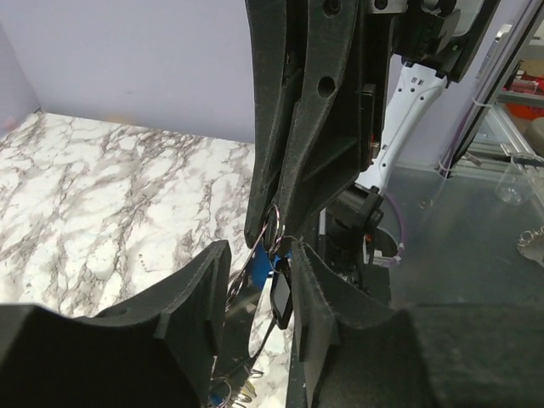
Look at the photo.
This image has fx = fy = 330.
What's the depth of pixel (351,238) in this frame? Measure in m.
0.572 m from the camera.
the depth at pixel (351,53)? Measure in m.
About 0.156 m.
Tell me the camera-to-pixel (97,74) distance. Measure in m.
Roughly 0.779 m from the viewpoint.
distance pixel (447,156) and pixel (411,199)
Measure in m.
It's about 0.155 m.
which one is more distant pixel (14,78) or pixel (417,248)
My answer is pixel (14,78).
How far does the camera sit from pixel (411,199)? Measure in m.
0.728 m.
